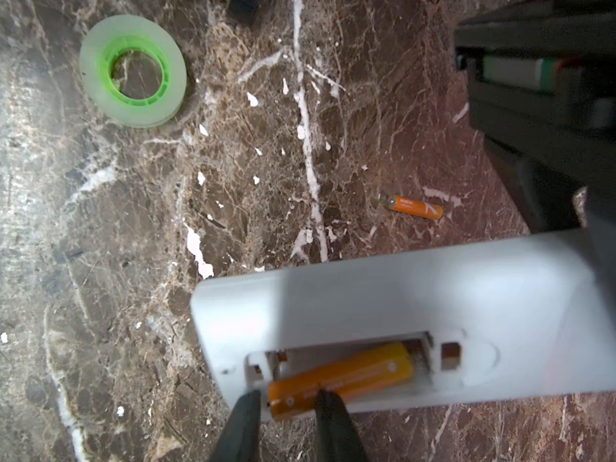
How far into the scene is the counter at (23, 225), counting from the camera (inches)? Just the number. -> 6.3
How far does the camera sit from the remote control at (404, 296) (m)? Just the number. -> 0.086
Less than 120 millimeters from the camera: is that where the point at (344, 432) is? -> yes
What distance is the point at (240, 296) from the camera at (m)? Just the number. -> 0.091
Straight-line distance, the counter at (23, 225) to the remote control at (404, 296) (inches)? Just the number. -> 7.4
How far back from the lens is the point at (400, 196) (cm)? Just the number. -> 23.8
